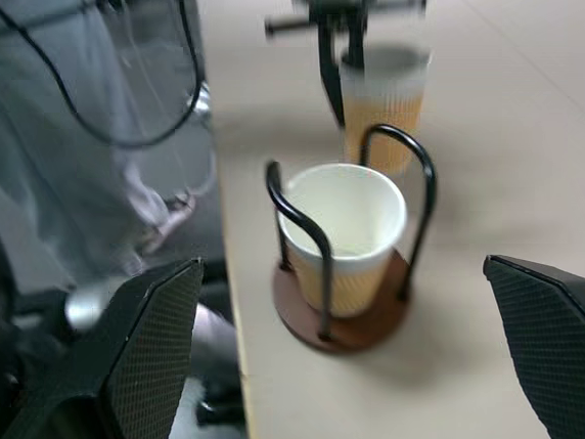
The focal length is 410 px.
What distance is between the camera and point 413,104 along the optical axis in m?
0.296

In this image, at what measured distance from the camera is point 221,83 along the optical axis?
0.458m

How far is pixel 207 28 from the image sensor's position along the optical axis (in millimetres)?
534

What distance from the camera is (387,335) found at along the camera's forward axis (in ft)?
0.869

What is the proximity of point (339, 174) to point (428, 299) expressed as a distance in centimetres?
11.3

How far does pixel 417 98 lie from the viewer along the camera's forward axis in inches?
11.64

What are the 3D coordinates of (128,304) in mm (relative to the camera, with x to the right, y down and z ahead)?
(-30, 15, 73)

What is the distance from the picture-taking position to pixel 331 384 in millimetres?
253

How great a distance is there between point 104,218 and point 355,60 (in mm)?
752

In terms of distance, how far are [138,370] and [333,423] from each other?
0.204 m

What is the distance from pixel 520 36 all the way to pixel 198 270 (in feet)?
1.754

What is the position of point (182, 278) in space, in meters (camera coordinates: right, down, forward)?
(-0.024, 0.013, 0.090)

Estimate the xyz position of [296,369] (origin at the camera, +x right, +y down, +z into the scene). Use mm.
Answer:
(2, 97, 260)

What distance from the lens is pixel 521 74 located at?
43.5cm

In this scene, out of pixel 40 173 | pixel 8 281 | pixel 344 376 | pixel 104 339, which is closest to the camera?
pixel 104 339

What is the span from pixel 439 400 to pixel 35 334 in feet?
1.126

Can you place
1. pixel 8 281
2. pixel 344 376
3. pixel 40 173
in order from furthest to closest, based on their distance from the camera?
pixel 40 173 > pixel 8 281 > pixel 344 376

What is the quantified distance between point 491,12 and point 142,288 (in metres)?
0.592

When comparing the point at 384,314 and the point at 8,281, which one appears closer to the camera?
the point at 384,314

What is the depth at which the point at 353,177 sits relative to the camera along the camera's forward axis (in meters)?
0.250

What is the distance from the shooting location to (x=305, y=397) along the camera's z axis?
0.816 feet

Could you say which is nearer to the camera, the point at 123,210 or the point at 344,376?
the point at 344,376

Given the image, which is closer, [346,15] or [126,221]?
[346,15]
